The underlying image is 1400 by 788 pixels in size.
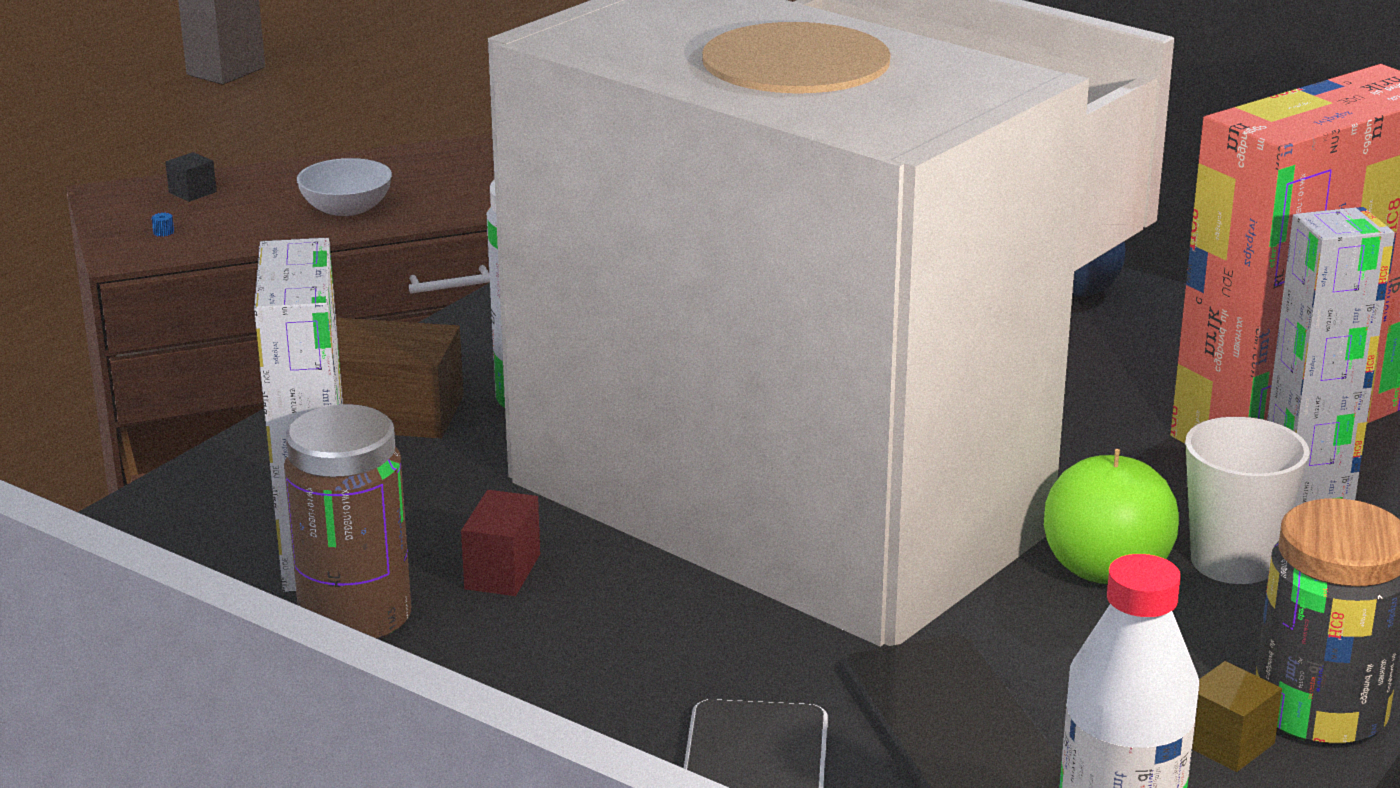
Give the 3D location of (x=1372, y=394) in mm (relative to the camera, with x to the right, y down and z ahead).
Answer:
(422, 0, 1487)

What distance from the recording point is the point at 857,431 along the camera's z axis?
4.036 feet

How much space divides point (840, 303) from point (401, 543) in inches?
10.67

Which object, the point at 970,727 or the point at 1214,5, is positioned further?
the point at 1214,5

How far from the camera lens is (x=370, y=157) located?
3073mm

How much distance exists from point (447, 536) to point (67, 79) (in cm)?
358.6

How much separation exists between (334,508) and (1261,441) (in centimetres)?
52.2

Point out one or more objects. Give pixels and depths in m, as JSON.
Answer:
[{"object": "jar", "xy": [348, 518], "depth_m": 1.236}, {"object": "block", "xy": [500, 542], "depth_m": 1.308}]

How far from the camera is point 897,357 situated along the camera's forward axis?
1.198 m

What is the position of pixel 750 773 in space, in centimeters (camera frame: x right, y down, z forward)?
(2.5, 18.7, 116.6)

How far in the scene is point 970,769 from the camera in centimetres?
116.8

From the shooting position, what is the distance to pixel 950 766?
1.170 meters

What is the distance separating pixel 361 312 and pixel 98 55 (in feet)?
7.256

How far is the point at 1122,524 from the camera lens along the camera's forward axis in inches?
50.82

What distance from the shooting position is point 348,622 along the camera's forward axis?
1266mm

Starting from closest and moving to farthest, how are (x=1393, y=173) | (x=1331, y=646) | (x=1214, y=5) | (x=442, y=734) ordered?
(x=442, y=734)
(x=1331, y=646)
(x=1393, y=173)
(x=1214, y=5)

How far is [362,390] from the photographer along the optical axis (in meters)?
1.475

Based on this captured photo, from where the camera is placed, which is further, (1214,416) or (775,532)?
(1214,416)
